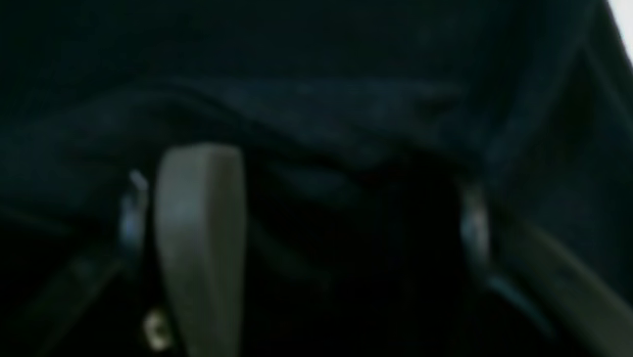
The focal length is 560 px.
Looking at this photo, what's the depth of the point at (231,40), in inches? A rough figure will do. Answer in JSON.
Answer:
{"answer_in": 4}
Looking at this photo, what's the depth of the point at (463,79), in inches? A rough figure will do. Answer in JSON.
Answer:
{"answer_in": 4}
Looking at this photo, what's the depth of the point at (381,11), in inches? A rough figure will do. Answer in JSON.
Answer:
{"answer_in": 4}
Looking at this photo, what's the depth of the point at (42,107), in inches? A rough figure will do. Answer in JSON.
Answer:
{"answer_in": 4}
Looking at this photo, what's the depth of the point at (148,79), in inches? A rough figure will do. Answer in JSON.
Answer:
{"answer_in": 4}
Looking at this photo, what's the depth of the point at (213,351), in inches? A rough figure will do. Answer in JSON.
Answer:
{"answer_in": 3}
